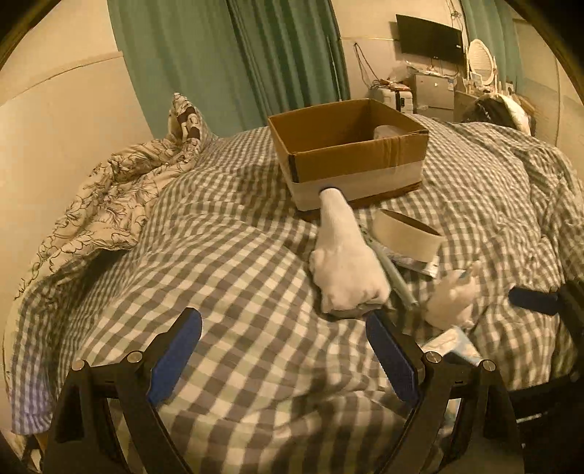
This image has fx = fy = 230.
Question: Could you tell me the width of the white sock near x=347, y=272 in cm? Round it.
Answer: 6

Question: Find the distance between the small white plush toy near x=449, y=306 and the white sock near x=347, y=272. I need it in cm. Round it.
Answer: 10

